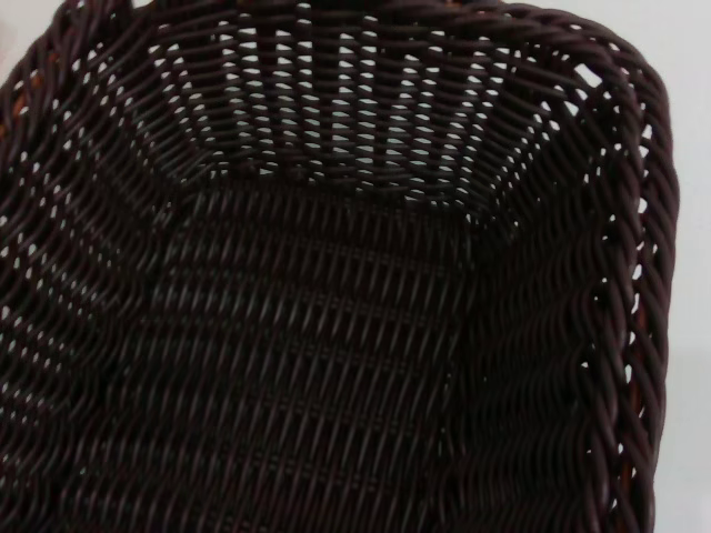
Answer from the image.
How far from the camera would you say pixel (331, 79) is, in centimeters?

I'd say 26 cm.

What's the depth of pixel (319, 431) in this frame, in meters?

It's about 0.28 m away.

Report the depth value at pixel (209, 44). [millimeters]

Somewhere near 258 mm.

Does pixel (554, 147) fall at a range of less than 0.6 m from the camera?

Yes

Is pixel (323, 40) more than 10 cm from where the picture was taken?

Yes

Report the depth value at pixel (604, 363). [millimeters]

183 mm from the camera.

